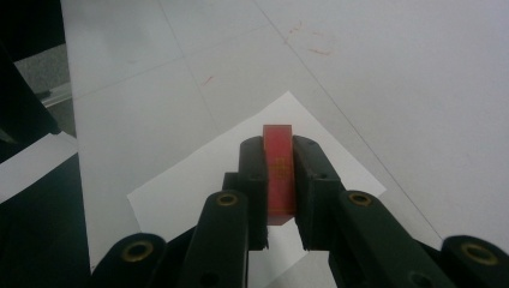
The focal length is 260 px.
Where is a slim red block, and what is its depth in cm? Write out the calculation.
Location: (277, 151)
Edges: (276, 125), (282, 224)
Size in pixels = √((282 − 276)² + (224 − 125)²) = 99 px
True size ≈ 3.9 cm
Depth = focal length × true size ÷ size in pixels = 260 × 3.9 ÷ 99 = 10.2 cm
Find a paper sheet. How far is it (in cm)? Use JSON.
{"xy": [167, 201], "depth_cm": 17.8}
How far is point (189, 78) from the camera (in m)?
0.232
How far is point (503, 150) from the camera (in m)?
0.174
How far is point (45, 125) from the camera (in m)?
0.372
